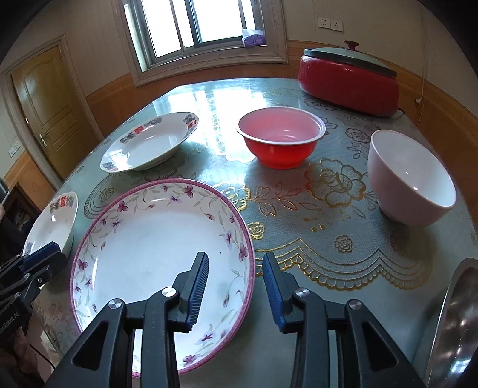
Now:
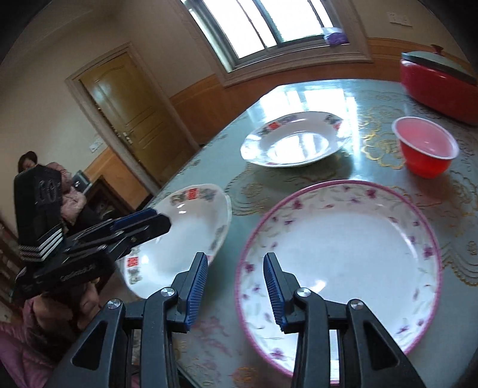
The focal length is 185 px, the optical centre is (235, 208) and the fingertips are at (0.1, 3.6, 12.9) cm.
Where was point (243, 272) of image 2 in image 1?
[77, 268]
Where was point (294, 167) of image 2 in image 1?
[140, 170]
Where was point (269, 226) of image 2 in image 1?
[99, 228]
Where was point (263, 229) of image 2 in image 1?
[94, 231]
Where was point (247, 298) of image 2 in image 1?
[79, 290]
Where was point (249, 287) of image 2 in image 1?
[81, 281]
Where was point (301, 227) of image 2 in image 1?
[125, 228]
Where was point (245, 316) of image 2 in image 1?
[76, 305]
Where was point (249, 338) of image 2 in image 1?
[76, 322]
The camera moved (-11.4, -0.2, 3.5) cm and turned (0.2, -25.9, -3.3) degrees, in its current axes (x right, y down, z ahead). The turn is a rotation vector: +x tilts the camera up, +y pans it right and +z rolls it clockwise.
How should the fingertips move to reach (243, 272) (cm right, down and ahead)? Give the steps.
In image 1: (77, 268)
Lens distortion: too large to triangulate
Depth ~ 17.7 cm
Right of the camera ~ 0.8 cm
Down from the camera ~ 6.4 cm
From the fingertips = (right, down, depth) - fingertips = (0.8, 6.4, 17.7) - (0.1, 3.6, 12.9) = (0.7, 2.8, 4.8) cm
Would closing now pinch that exact spot? no
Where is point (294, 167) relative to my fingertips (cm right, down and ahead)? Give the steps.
In image 1: (140, 170)
Lens distortion: too large to triangulate
Depth ~ 29.2 cm
Right of the camera ~ 9.9 cm
Down from the camera ~ -6.9 cm
From the fingertips = (right, down, depth) - fingertips = (9.9, -6.9, 29.2) - (0.1, 3.6, 12.9) = (9.8, -10.5, 16.3) cm
Would closing now pinch that exact spot? no
